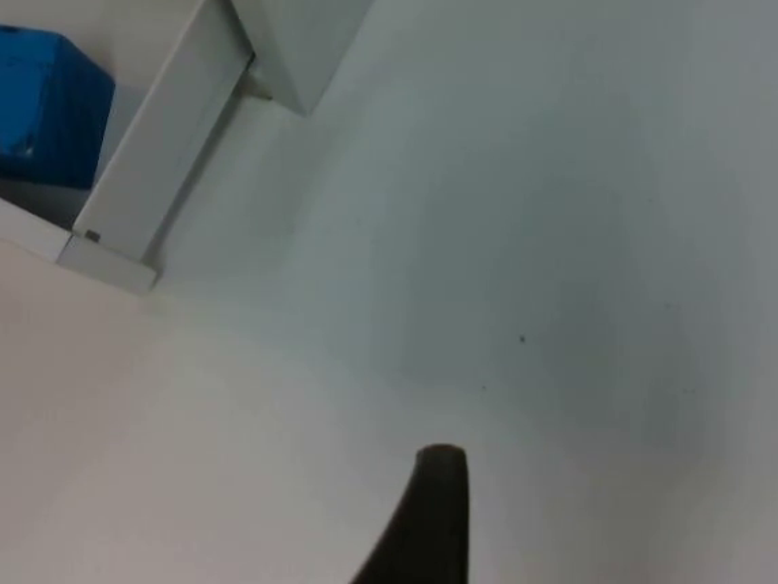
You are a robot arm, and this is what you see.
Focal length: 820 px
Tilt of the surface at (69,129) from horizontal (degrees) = 90°
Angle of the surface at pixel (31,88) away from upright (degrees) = 80°
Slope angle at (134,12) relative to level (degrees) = 10°
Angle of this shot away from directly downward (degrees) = 16°
